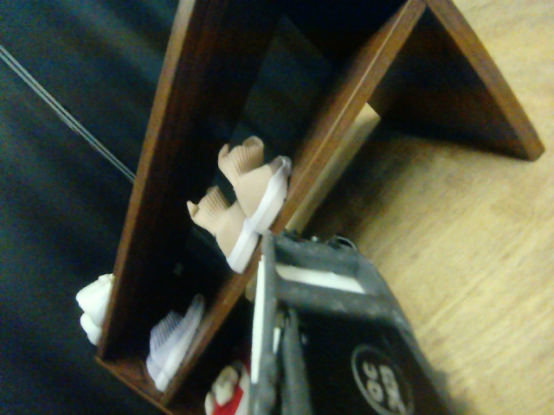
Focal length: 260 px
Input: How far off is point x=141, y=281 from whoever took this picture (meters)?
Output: Roughly 0.344m.
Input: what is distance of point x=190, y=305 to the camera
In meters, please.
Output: I'd say 0.404m.
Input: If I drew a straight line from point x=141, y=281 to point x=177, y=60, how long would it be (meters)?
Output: Straight line: 0.288m.
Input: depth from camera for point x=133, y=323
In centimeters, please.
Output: The depth is 39.6cm.
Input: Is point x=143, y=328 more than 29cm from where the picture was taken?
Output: Yes
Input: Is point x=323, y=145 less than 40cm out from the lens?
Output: Yes
